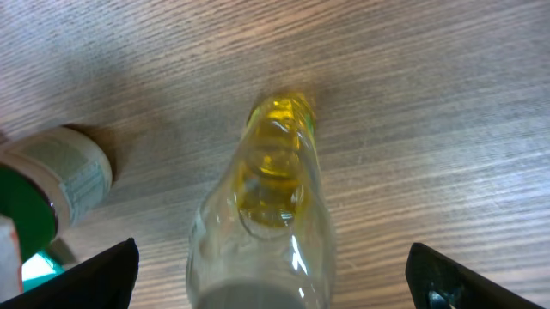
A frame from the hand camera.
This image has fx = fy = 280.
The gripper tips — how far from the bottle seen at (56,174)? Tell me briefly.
About 15.3 cm straight-line.

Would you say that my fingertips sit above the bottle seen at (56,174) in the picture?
No.

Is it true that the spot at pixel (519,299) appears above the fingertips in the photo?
No.

